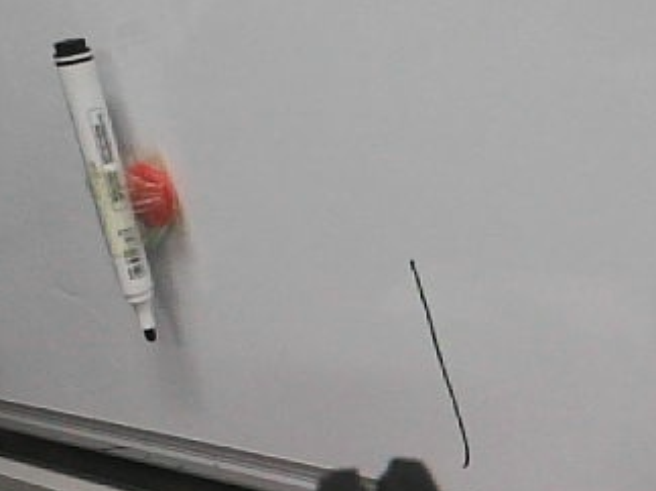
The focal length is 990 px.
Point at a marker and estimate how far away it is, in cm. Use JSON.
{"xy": [76, 65], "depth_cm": 40.4}
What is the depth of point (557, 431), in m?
0.369
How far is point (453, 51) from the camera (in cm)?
33.1
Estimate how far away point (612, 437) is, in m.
0.356
